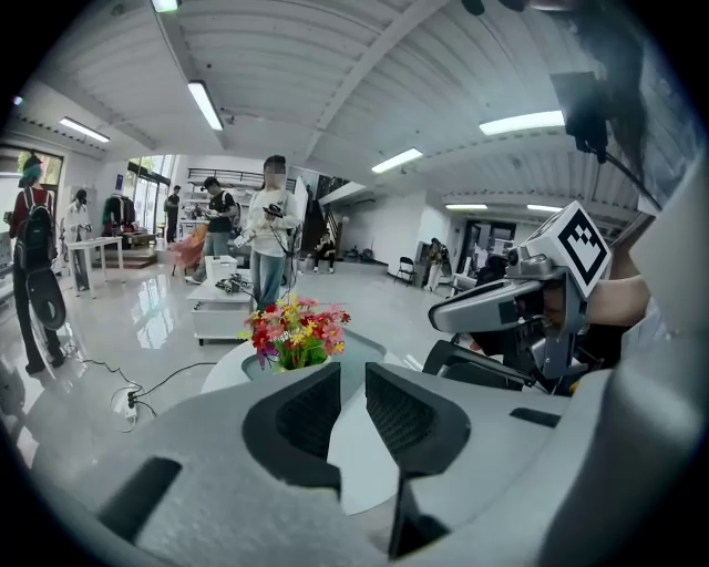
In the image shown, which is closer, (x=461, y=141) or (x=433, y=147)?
(x=461, y=141)

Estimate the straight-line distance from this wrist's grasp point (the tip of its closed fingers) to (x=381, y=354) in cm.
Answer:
40.6

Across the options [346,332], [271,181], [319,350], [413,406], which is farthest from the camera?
[271,181]

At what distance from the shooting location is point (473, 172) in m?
2.71

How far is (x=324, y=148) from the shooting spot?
2.96 meters

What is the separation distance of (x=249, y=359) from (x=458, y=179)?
4.78 metres

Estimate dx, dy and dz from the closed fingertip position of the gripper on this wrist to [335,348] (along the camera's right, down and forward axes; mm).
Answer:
(-38, 46, 129)

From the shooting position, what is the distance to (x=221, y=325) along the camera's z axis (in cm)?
109.4

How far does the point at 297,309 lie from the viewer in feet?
0.97

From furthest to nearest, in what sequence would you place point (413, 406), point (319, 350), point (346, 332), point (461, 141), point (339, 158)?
point (339, 158), point (461, 141), point (346, 332), point (319, 350), point (413, 406)

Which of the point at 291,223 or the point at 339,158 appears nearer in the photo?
the point at 291,223

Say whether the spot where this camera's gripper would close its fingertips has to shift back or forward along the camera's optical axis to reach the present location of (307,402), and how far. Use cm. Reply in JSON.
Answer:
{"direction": "back", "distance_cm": 3.7}

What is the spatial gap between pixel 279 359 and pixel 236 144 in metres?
4.69

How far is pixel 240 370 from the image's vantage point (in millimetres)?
303

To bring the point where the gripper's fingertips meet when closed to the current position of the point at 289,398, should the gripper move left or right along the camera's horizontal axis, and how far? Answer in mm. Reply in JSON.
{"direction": "left", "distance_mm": 37}

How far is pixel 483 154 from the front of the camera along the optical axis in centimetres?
200.5

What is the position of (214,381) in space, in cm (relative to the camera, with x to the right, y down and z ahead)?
(-29.3, 20.8, 25.6)

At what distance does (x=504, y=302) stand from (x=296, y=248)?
151.4 centimetres

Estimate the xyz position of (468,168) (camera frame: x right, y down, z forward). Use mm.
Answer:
(2311, -2319, 2657)

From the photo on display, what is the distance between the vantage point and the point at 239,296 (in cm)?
116.6

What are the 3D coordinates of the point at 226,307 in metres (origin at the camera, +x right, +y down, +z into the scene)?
(-1.021, 0.204, 1.132)

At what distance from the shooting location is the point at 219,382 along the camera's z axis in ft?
0.84

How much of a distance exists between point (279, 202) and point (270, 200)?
0.246 ft

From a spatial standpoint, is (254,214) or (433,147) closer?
(254,214)

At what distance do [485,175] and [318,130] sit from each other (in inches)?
134.29

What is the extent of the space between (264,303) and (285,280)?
1.121ft

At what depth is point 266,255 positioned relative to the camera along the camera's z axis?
1.20 metres
